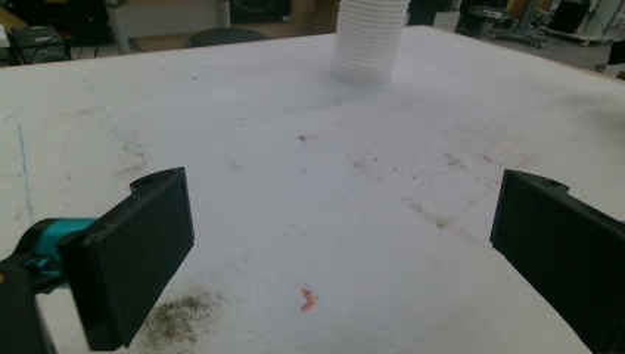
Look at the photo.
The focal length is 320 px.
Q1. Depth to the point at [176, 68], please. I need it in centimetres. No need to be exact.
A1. Roughly 35 centimetres.

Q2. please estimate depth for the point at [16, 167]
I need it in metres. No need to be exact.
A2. 0.19 metres, roughly.

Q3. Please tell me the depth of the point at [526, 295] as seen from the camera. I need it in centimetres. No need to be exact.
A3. Looks like 15 centimetres.

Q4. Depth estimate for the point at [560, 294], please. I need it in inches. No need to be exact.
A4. I'd say 3 inches.

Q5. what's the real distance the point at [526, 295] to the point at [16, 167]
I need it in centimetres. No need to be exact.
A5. About 29 centimetres apart.

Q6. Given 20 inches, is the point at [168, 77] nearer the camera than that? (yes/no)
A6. yes

